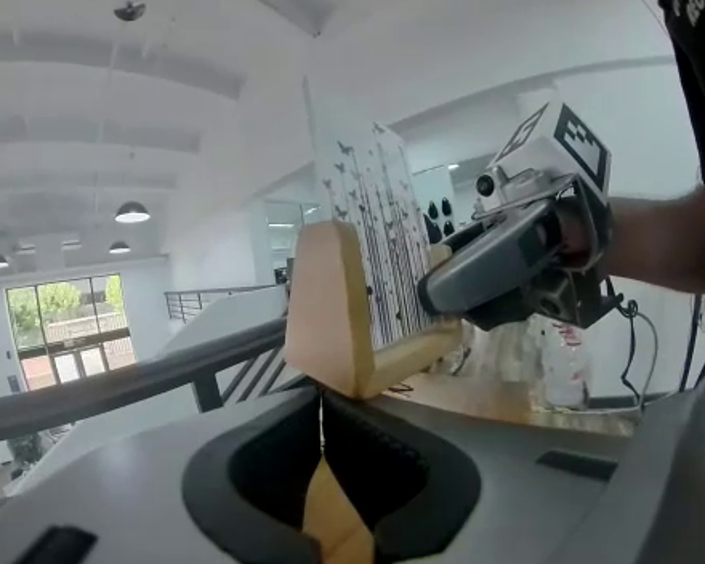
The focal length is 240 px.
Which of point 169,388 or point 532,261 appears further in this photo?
point 169,388

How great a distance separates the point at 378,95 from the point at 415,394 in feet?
7.01

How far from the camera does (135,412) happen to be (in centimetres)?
129.2

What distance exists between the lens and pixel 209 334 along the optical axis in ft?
6.10

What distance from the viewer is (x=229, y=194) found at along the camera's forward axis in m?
3.12

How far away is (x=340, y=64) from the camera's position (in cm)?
179.1

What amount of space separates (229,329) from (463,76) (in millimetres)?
2799

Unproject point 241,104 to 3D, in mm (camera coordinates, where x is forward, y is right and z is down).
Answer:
(2617, -1464, -2451)

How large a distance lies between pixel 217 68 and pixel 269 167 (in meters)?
1.54

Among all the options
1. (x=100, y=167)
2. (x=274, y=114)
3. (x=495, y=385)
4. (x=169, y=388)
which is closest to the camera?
(x=169, y=388)

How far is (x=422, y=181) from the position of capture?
11.582ft

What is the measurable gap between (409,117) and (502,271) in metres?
2.03

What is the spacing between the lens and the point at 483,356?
95.49 inches

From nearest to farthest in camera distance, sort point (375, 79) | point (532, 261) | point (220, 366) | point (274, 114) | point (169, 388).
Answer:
point (532, 261) < point (169, 388) < point (220, 366) < point (375, 79) < point (274, 114)

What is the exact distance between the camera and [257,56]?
208.0 centimetres

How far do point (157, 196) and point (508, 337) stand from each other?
7146 millimetres

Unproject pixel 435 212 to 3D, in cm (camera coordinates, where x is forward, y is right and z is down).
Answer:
(353.6, 125.9, -103.7)

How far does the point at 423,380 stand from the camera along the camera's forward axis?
0.81 metres

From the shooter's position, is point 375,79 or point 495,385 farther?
point 375,79

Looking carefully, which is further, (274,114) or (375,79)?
(274,114)

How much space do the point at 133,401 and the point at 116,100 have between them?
12.667ft

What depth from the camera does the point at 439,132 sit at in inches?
83.67

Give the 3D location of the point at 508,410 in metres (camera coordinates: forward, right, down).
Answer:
(0.589, 0.441, 0.357)
